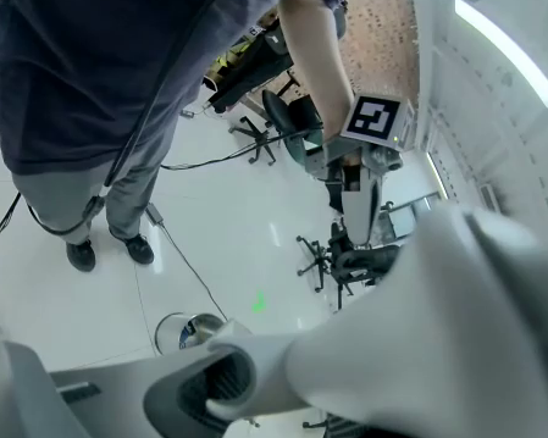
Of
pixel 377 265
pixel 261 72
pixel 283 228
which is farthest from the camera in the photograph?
pixel 283 228

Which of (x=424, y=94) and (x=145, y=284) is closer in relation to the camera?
(x=145, y=284)

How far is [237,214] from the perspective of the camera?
59.44 inches

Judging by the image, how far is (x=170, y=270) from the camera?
91.9 centimetres

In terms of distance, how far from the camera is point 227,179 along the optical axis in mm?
1564

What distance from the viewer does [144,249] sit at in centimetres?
79.6

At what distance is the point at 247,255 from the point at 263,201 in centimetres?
63.7

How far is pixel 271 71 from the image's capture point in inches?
50.41

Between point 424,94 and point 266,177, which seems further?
point 424,94

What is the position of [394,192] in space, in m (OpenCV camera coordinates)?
(3.200, -0.785, 4.370)

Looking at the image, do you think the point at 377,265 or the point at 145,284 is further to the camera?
the point at 377,265

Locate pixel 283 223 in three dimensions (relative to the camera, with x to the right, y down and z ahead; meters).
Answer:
(0.106, 0.052, 2.008)

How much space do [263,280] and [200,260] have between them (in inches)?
22.45

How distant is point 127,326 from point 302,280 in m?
1.603

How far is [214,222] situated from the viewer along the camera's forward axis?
1.293 m

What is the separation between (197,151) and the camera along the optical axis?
140.3 centimetres

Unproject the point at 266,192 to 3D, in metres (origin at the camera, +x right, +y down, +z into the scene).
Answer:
(-0.079, -0.287, 1.962)

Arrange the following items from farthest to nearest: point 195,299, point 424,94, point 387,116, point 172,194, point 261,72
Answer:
point 424,94 > point 261,72 > point 172,194 > point 195,299 > point 387,116

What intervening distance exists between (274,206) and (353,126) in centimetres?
177.3

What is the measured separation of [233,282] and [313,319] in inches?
43.77

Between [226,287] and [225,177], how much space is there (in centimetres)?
90.6

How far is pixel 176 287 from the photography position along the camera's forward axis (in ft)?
2.972

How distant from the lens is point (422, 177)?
3.919m
